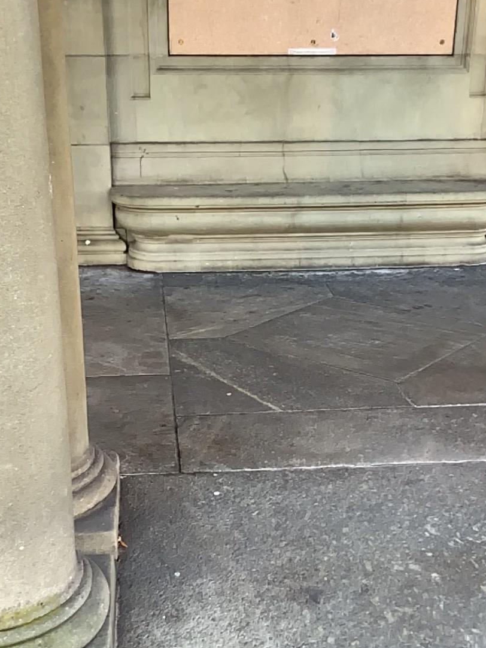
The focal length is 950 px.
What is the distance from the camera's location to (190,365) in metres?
4.34

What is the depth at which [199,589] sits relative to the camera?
262 cm

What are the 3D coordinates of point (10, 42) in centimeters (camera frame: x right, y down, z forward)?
(-43, -52, 180)

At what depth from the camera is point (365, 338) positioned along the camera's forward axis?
15.4 ft

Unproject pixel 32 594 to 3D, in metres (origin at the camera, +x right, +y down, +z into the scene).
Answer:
(-0.48, 0.61, 2.11)

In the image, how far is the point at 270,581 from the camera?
2666 millimetres

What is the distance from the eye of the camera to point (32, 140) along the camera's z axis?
6.24 ft

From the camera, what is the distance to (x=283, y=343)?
4.64 metres

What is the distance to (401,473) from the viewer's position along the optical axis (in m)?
3.31

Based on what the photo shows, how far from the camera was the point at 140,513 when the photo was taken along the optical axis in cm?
302

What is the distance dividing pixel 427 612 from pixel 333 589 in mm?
268

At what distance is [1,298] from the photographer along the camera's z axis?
1.90 metres

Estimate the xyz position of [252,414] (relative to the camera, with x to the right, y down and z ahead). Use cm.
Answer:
(4, 37, 380)
